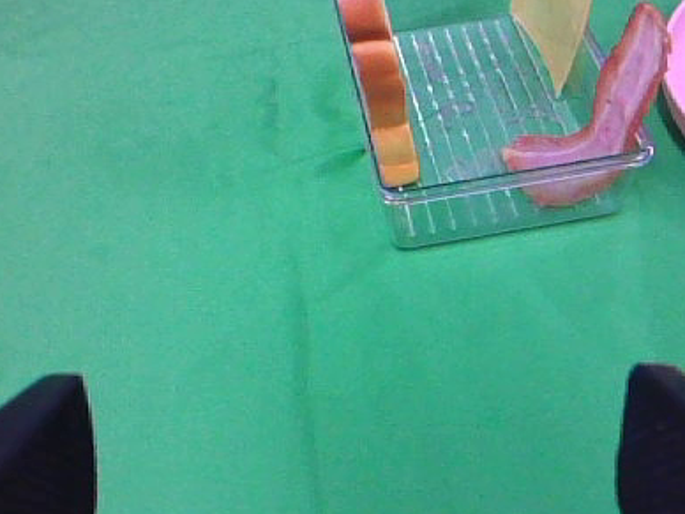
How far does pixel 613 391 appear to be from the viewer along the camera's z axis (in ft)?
1.291

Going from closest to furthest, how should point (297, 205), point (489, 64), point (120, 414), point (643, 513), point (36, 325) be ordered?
point (643, 513)
point (120, 414)
point (36, 325)
point (297, 205)
point (489, 64)

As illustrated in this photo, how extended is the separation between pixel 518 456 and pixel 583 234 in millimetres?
127

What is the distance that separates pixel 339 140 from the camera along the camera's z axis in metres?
0.500

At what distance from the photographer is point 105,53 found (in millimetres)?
563

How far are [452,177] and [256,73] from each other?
0.148 metres

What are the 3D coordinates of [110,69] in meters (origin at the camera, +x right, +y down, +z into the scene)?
(-0.148, -0.120, 0.553)

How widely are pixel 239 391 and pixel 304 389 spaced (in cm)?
3.0

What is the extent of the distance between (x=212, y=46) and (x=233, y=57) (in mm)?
19

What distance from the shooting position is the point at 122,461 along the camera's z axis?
392 millimetres

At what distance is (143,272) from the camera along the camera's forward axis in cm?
45.4

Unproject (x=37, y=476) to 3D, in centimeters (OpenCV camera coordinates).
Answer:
(-3.5, 2.5, 10.2)

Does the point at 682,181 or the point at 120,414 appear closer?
the point at 120,414

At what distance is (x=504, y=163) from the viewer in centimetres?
47.8

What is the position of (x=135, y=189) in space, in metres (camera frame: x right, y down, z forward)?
(-0.116, -0.038, 0.489)

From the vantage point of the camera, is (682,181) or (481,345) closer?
(481,345)

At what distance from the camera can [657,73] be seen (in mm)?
402

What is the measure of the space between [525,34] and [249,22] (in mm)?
180

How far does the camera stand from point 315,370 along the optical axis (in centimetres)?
41.2

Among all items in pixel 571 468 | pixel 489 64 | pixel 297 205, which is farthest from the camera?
pixel 489 64

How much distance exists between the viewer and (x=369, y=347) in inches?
16.41

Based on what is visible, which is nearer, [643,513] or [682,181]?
[643,513]

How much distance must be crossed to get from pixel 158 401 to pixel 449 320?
0.142 metres
